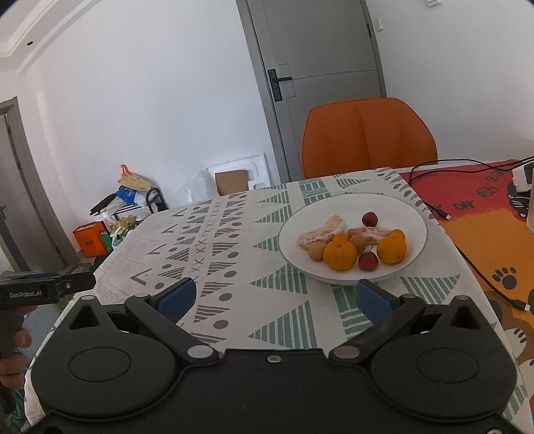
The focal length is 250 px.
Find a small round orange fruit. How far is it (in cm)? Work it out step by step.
Position in the image: (340, 255)
Edges: (324, 249), (355, 260)
Span in pixels = √((355 - 324)² + (260 - 249)²) = 33 px
Physical span ≈ 4.1 cm
Distance = focal length · physical span / span in pixels = 250 · 4.1 / 33 = 31.1 cm
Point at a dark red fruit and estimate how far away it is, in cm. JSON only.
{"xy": [367, 261], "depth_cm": 28.4}
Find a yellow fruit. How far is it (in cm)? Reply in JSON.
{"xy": [392, 249], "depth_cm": 27.4}
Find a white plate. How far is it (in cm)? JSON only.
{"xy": [395, 214], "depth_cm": 34.2}
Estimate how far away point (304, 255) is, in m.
0.332
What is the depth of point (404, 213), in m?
0.330
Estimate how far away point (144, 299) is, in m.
0.090
